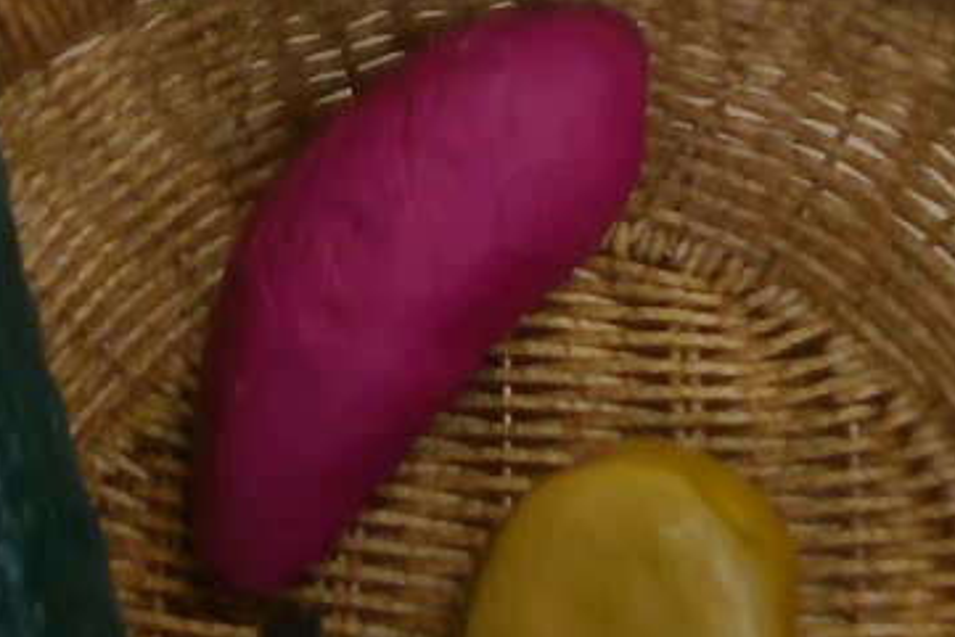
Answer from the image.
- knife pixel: not visible
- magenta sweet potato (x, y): (406, 276)
